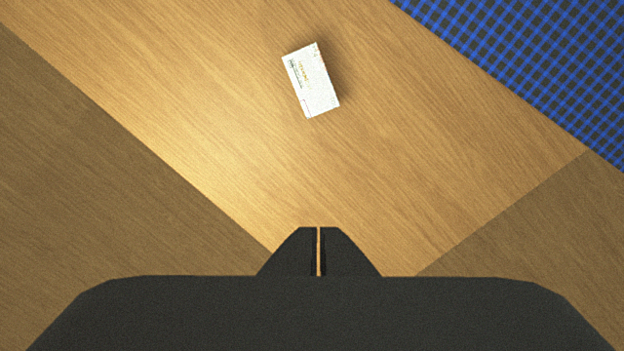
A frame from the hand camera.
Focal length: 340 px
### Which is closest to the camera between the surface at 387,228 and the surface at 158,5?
the surface at 158,5

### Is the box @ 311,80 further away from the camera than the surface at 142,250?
nope

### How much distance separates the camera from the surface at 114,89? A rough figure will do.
40 cm

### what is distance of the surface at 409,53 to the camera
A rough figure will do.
38 cm

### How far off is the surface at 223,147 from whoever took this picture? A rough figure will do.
42 cm

